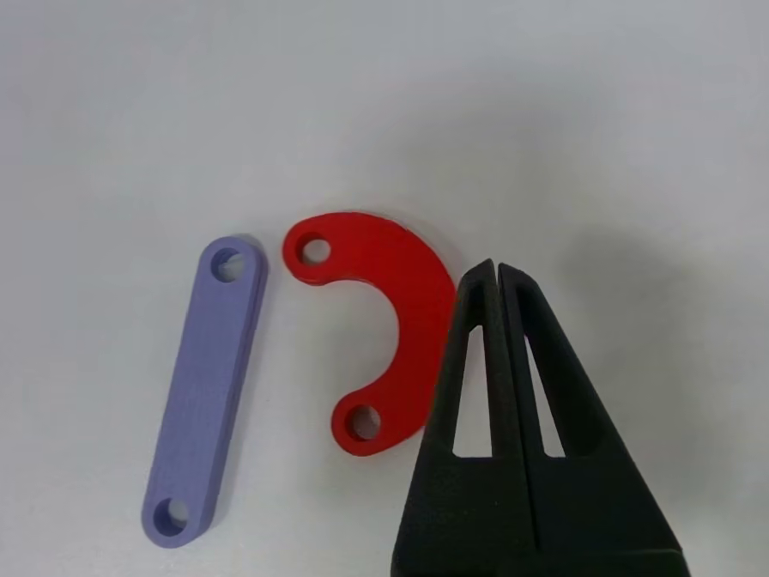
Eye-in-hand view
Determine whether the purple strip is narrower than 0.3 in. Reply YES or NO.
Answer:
NO
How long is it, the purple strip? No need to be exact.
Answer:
3 in
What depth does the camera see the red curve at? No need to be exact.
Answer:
6 in
